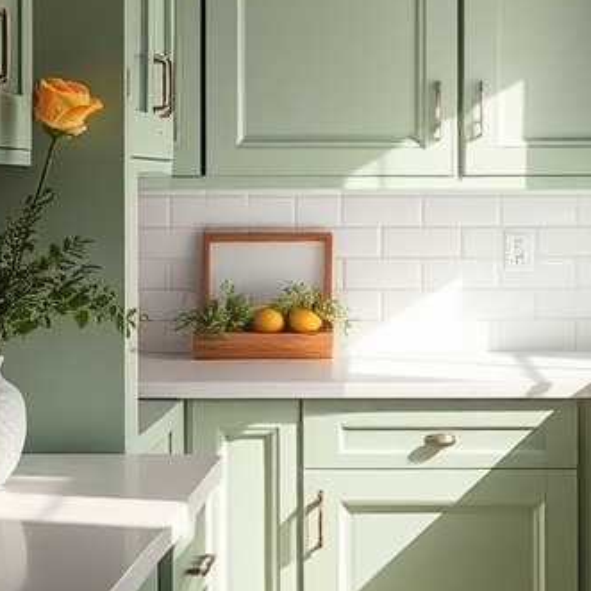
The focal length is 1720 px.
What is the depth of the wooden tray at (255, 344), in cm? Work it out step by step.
Endpoints: (192, 342), (334, 342)
True size ≈ 36.4 cm
Apparent size = 334 - 192 = 142 px
Distance from the camera = focal length · true size / apparent size = 1720 · 36.4 / 142 = 440.9 cm
